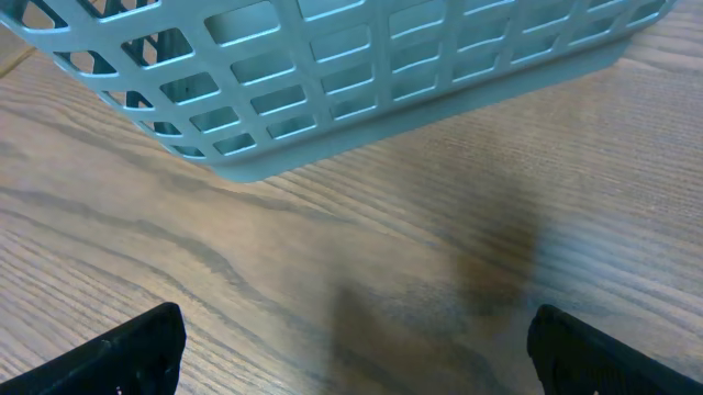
Camera distance of point <268, 209>, in inches?
9.2
Camera distance of point <613, 70>, in inches?
9.7
Camera distance of point <19, 150>, in inches?
11.9
Camera distance of point <261, 371>, in inches?
7.3
